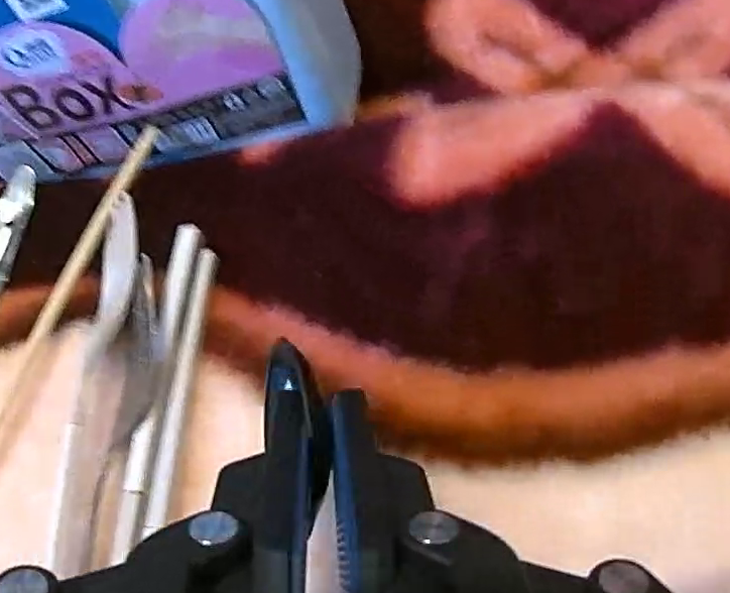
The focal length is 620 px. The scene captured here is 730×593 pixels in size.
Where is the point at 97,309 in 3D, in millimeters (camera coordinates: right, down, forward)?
(-91, 5, 197)

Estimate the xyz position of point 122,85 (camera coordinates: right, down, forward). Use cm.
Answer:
(-8.4, -7.3, 19.5)

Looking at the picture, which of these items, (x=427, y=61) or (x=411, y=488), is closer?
(x=411, y=488)

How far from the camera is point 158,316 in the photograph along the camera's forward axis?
0.593ft

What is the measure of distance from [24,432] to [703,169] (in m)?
0.226

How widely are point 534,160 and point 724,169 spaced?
5.8 cm

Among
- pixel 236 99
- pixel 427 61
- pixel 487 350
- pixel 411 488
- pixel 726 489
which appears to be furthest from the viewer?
pixel 427 61

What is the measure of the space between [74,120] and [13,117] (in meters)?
0.029

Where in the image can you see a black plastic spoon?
[284,368]

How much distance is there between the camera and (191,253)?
0.626ft

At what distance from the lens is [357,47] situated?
0.778 feet

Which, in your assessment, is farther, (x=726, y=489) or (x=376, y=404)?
(x=376, y=404)

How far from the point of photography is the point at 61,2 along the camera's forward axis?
164 millimetres

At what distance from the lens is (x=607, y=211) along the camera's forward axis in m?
0.160

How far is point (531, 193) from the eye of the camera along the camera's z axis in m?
0.171

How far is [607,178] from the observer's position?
16.5cm

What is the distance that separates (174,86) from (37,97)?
0.184ft

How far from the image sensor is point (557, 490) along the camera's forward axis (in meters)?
0.130
